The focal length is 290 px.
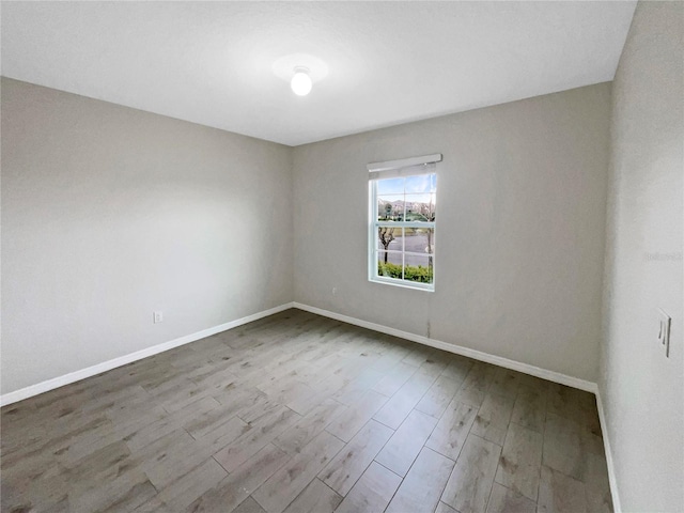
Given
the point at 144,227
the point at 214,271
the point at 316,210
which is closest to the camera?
the point at 144,227

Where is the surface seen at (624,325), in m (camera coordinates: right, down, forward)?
(1.52, 0.37, 1.55)

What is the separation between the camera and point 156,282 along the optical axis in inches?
123

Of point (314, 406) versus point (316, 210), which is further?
point (316, 210)

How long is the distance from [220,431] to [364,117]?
3.14 m

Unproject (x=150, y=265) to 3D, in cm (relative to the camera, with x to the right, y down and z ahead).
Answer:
(-204, 10, 308)

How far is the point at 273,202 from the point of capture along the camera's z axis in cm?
430

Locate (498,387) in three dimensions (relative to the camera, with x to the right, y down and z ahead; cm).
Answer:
(135, 113, 250)

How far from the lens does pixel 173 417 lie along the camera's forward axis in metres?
2.15

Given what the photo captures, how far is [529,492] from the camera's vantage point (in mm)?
1541

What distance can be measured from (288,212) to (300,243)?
53 cm

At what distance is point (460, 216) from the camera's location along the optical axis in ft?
9.87

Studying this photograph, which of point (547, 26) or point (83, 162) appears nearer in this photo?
point (547, 26)

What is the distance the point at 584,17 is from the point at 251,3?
1772mm

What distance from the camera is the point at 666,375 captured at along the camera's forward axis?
92 cm

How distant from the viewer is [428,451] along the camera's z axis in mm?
1825

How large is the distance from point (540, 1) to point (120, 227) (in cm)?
360

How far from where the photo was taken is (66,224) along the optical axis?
8.32ft

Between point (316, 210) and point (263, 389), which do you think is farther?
point (316, 210)

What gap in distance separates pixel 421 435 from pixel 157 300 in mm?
2911

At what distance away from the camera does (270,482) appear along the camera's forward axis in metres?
1.61

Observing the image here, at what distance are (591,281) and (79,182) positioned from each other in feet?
14.7

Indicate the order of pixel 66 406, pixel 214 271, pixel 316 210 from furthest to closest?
1. pixel 316 210
2. pixel 214 271
3. pixel 66 406
